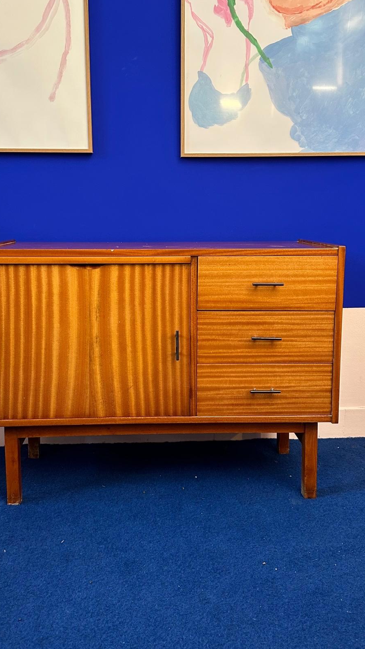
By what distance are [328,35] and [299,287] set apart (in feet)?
3.33

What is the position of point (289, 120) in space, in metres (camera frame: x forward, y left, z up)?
(1.75, -0.40, 0.76)

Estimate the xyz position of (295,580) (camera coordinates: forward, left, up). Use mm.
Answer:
(1165, -264, -598)

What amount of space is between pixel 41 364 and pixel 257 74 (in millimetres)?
1280

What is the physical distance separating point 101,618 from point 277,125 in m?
1.63

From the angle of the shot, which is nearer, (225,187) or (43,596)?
(43,596)

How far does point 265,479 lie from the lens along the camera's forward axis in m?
1.64

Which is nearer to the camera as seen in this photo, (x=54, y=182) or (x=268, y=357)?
(x=268, y=357)

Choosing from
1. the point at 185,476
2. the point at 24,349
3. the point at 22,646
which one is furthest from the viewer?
the point at 185,476

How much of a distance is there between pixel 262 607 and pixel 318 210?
1.36 metres

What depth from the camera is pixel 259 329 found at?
1418 millimetres

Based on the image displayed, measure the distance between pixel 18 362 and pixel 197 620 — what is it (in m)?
0.79

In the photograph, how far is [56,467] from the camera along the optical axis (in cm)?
171

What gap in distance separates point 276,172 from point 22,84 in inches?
39.0

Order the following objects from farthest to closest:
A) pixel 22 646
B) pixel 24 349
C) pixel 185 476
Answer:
1. pixel 185 476
2. pixel 24 349
3. pixel 22 646

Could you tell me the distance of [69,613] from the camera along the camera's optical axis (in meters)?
1.05

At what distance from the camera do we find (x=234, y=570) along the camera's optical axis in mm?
1194

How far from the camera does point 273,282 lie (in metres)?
1.39

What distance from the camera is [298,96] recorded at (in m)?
1.74

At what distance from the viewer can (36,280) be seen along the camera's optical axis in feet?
4.40

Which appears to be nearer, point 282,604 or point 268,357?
point 282,604

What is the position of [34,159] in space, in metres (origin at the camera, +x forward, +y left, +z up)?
(1.73, 0.55, 0.62)

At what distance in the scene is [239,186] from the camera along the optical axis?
181cm
